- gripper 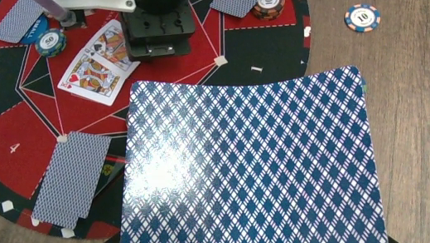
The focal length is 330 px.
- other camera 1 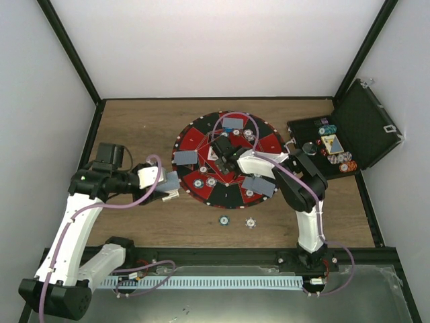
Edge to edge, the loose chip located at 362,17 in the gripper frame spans 41 mm.
